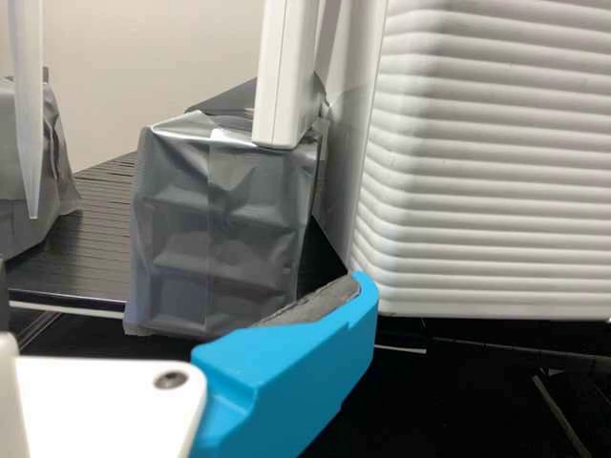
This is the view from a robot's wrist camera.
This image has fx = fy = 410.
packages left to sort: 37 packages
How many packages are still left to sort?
There are 37 packages left to sort.
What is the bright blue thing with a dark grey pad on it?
A gripper finger
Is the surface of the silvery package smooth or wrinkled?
Wrinkled
Which sits closer to the camera, the spot at pixel (224, 229) or the point at (291, 42), in this frame?
The point at (291, 42), it seems.
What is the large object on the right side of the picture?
A white object with ribbed sides
